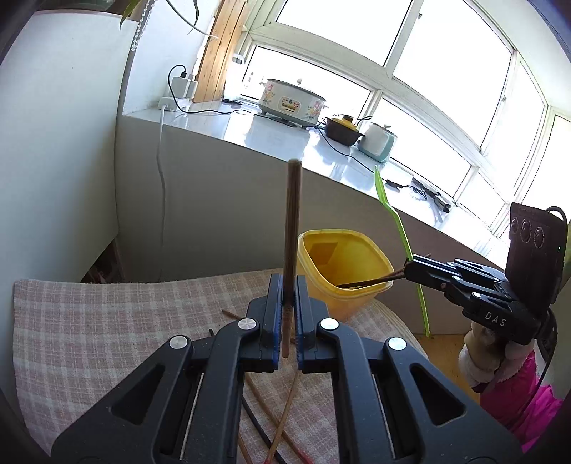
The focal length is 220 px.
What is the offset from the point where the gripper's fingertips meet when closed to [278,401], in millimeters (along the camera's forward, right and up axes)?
(85, -11, -189)

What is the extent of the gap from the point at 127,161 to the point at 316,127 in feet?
2.71

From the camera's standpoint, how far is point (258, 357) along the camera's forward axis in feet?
0.22

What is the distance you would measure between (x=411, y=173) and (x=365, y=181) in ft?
2.73

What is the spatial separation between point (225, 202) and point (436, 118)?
3.942 ft

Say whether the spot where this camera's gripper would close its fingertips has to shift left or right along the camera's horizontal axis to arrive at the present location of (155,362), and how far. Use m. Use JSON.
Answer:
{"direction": "left", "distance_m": 0.044}

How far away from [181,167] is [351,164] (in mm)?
422

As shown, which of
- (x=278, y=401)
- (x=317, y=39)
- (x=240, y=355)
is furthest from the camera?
(x=317, y=39)

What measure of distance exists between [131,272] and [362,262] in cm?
62.3

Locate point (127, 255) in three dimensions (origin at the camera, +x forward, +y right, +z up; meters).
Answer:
(0.498, -0.447, -0.081)

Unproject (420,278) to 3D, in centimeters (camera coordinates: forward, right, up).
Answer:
(15.6, 11.1, -4.3)

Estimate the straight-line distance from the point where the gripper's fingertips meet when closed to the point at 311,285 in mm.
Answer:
121

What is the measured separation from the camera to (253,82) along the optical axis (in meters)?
0.91

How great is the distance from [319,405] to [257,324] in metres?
0.26

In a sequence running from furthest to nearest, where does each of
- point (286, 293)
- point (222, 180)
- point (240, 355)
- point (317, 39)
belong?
point (317, 39)
point (222, 180)
point (286, 293)
point (240, 355)

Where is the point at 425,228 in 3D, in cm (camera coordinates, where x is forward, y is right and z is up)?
(42.8, 31.2, -0.6)

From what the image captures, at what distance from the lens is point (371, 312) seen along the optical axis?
0.39 metres

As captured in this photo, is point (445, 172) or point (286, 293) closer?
point (286, 293)

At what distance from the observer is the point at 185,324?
0.844 feet

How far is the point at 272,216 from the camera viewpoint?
0.42 metres

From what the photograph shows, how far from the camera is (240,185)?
387mm

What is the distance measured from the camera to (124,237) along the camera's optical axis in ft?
1.53

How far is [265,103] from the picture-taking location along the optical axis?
0.73 m

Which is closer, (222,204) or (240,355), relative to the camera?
(240,355)

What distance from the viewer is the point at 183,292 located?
29.5 centimetres

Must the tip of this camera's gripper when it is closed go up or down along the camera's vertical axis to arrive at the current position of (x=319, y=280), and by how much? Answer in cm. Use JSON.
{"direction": "down", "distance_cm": 2.4}

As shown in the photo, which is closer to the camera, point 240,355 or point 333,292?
point 240,355
